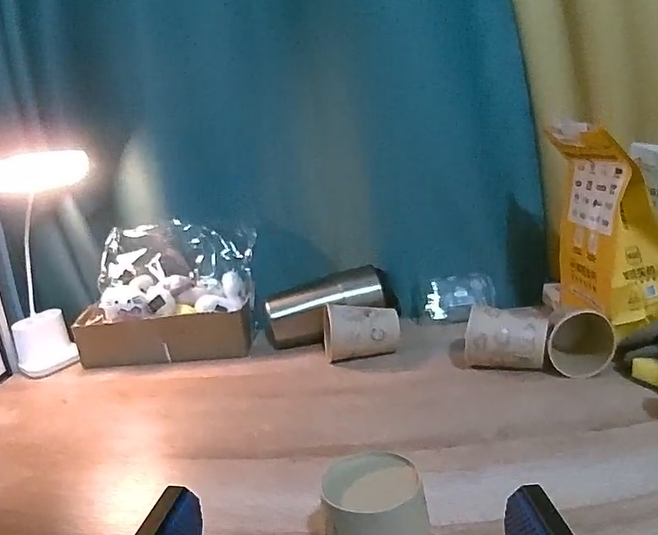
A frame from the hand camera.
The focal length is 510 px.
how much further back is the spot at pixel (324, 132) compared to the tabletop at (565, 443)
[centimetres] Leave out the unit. 32.5
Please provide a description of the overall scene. The photograph shows a wooden tabletop in front of a blue-green curtain, with a yellowish curtain to the right. A lit white lamp stands at the left beside a cardboard box holding white items and clear plastic wrapping, while several paper cups, a metallic tumbler, a clear container and a yellow package are arranged across the table. Two dark gripper fingers are visible at the bottom edge, on either side of a pale cup.
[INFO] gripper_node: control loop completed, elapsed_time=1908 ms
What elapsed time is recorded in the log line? 1908 ms
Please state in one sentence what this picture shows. The picture shows a wooden table holding a lit lamp, an open cardboard box, assorted cups and a yellow package in front of curtains, viewed from a robotic or hand-held gripper.
